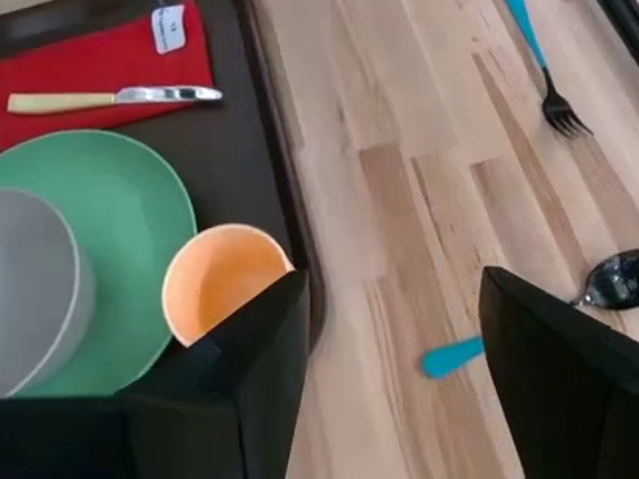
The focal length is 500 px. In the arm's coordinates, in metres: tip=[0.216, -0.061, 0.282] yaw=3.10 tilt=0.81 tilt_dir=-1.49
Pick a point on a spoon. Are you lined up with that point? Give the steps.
Spoon: pixel (635, 273)
Spot straight below the gripper: (410, 399)
Offset right in the image ≈ 0.170 m
Offset up in the image ≈ 0.083 m
Image right, in the arm's axes = (cos(yaw), sin(yaw)) = (cos(3.10), sin(3.10)) = (-0.999, 0.042)
Image up, in the arm's axes = (-sin(yaw), cos(yaw)) = (-0.042, -0.999)
Move = offset right × image right + offset up × image up = 0.170 × (-0.999, 0.042) + 0.083 × (-0.042, -0.999) = (-0.173, -0.076) m
Goal = tip + move = (0.216, -0.061) + (-0.173, -0.076) = (0.043, -0.137) m
Distance to move = √((-0.173)² + (-0.076)²) = 0.189 m
Lined up (within 0.02 m)? 0.189 ≥ 0.02, so no
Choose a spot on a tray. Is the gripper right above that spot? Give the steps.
Tray: pixel (220, 140)
Spot straight below the gripper: (410, 399)
Offset right in the image ≈ -0.165 m
Offset up in the image ≈ 0.226 m
Image right, in the arm's axes = (cos(yaw), sin(yaw)) = (cos(3.10), sin(3.10)) = (-0.999, 0.042)
Image up, in the arm's axes = (-sin(yaw), cos(yaw)) = (-0.042, -0.999)
Move = offset right × image right + offset up × image up = -0.165 × (-0.999, 0.042) + 0.226 × (-0.042, -0.999) = (0.155, -0.233) m
Goal = tip + move = (0.216, -0.061) + (0.155, -0.233) = (0.371, -0.294) m
Distance to move = √(0.155² + (-0.233)²) = 0.280 m
Lined up (within 0.02 m)? 0.280 ≥ 0.02, so no
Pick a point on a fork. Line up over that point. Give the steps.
Fork: pixel (562, 119)
Spot straight below the gripper: (410, 399)
Offset right in the image ≈ 0.147 m
Offset up in the image ≈ 0.230 m
Image right, in the arm's axes = (cos(yaw), sin(yaw)) = (cos(3.10), sin(3.10)) = (-0.999, 0.042)
Image up, in the arm's axes = (-sin(yaw), cos(yaw)) = (-0.042, -0.999)
Move = offset right × image right + offset up × image up = 0.147 × (-0.999, 0.042) + 0.230 × (-0.042, -0.999) = (-0.157, -0.224) m
Goal = tip + move = (0.216, -0.061) + (-0.157, -0.224) = (0.059, -0.285) m
Distance to move = √((-0.157)² + (-0.224)²) = 0.274 m
Already lined up (within 0.02 m)? 0.274 ≥ 0.02, so no
